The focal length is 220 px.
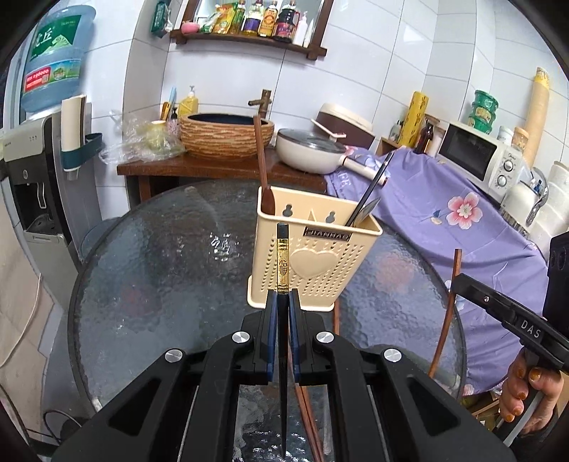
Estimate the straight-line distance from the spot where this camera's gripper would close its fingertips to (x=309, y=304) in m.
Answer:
0.20

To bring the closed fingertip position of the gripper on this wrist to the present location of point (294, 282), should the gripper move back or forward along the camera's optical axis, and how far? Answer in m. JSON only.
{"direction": "forward", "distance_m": 0.145}

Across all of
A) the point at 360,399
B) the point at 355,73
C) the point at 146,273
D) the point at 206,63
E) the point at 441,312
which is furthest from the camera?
the point at 355,73

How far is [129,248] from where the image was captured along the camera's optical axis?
32.8cm

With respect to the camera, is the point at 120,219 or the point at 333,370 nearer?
the point at 333,370

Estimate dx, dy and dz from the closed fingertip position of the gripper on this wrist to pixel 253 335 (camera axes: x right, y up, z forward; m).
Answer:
(-0.013, -0.006, -0.046)

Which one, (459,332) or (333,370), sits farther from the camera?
(459,332)

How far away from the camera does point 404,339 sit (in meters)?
0.30

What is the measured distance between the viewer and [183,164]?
665 mm

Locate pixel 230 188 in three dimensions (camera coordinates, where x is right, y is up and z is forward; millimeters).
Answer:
(-150, 141, 586)

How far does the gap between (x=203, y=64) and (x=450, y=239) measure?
1.33m

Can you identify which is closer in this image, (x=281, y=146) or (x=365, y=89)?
(x=281, y=146)

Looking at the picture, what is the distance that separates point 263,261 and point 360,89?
1205 mm

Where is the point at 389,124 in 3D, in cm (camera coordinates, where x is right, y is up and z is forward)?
(65.3, 71.3, 110.6)

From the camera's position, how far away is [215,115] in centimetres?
85.7

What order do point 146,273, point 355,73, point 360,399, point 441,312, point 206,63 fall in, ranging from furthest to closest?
point 355,73 > point 206,63 > point 441,312 > point 146,273 > point 360,399

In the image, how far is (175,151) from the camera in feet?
2.26

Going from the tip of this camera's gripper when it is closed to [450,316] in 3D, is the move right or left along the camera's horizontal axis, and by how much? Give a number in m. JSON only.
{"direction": "right", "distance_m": 0.158}

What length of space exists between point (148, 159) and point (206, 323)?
0.68m

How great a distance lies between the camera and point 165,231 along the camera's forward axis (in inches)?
15.33

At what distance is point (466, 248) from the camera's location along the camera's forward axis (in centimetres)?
56.7

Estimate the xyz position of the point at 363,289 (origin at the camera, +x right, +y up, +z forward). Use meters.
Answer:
(0.148, -0.093, 0.380)

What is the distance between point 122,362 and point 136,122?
2.574 ft

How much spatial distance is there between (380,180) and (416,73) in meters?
0.97

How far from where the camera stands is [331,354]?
0.07m

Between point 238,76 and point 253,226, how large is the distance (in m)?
0.88

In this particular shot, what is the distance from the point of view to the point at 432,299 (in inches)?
15.36
